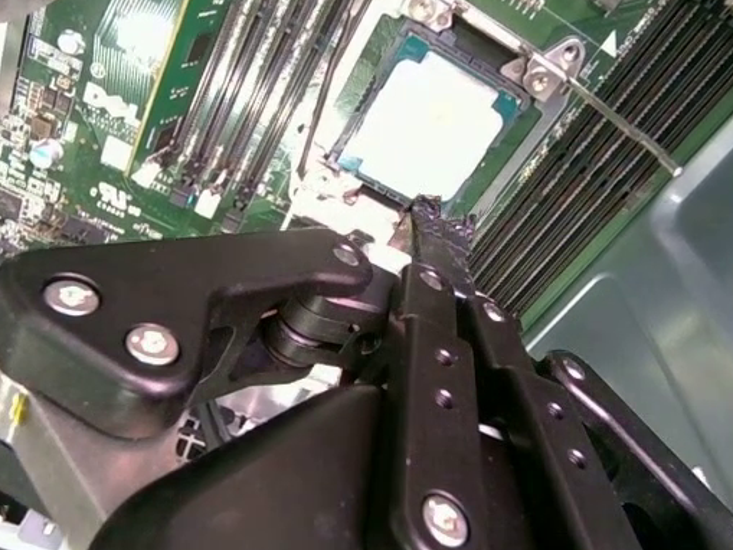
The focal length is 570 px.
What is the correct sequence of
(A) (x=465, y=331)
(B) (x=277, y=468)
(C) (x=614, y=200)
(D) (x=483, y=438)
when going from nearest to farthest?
(B) (x=277, y=468) → (D) (x=483, y=438) → (A) (x=465, y=331) → (C) (x=614, y=200)

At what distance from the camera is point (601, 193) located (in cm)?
21.6

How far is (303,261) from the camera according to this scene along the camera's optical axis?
4.18 inches

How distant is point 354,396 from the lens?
8.5 cm

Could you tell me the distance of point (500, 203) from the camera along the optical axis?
0.729 ft

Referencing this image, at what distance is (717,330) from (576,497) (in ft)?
0.40

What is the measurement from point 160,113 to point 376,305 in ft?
0.37

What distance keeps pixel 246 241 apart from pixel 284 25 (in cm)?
11.4

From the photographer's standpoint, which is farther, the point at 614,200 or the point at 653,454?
the point at 614,200

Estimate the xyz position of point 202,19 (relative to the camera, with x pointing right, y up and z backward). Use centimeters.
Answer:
(-4.9, 7.6, -17.2)

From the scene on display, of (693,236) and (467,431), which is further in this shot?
(693,236)

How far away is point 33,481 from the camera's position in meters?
0.07

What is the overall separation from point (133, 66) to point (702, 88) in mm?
197

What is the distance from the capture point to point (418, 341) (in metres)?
0.09

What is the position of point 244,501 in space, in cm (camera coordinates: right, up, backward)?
(-1.3, -2.4, -6.1)

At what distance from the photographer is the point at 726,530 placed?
0.09 metres

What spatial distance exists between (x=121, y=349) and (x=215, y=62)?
152 millimetres

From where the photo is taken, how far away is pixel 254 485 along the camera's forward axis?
0.208 feet

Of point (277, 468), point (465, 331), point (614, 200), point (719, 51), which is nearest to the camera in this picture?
point (277, 468)

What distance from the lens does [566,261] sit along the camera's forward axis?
235mm

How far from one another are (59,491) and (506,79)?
0.18 meters

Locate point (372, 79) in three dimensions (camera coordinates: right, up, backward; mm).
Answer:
(2, 67, -197)

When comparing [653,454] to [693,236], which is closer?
[653,454]
